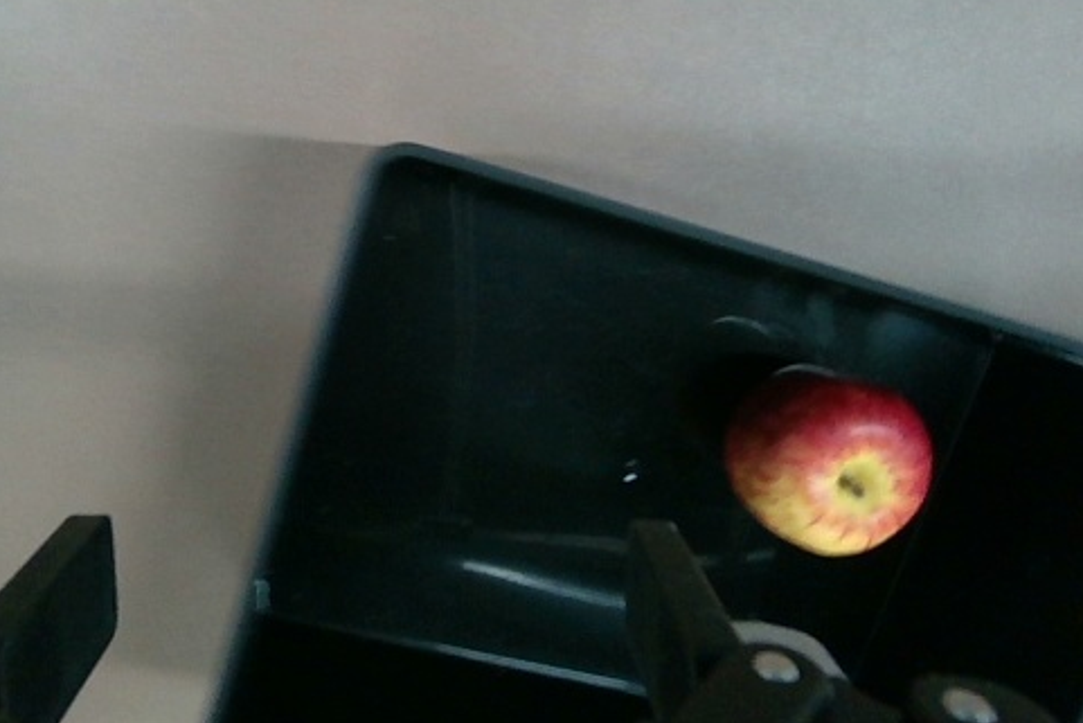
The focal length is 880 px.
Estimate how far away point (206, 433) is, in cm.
38.4
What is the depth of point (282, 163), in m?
0.36
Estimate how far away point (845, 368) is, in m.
0.40
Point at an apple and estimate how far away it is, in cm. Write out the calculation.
Location: (827, 453)
Edge pixels: (804, 548), (848, 380)
Apparent size = √((848 - 804)² + (548 - 380)²) = 174 px
True size ≈ 7.0 cm
Depth = focal length × true size / apparent size = 880 × 7.0 / 174 = 35.4 cm
